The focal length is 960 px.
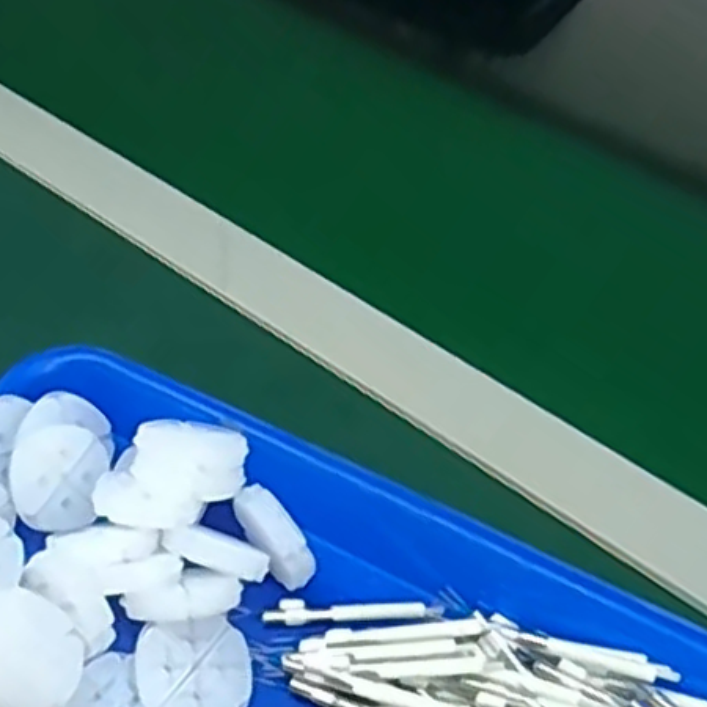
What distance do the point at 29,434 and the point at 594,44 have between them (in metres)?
1.284

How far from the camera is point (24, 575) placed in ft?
0.919

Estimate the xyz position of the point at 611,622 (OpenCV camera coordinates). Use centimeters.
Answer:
(8.1, 8.6, 32.1)

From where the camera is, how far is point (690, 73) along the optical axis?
146.0cm

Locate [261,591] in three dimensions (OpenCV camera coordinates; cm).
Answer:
(-3.1, 7.8, 31.2)

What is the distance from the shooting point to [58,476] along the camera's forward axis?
1.015ft

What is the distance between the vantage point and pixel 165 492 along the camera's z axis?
0.968ft

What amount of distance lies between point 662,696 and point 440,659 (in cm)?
6.7

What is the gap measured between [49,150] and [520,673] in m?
0.917

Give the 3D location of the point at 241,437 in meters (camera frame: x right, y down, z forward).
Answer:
(-0.038, 0.028, 0.320)

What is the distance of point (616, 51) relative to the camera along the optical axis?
1429mm

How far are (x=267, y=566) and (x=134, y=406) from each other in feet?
0.254

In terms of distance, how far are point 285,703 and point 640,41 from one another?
1318 millimetres

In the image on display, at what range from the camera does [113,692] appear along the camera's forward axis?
0.275 metres

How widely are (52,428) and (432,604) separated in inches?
5.50

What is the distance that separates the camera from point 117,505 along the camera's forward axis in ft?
0.978

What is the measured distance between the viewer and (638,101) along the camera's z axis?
1485mm

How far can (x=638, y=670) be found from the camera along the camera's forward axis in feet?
0.993
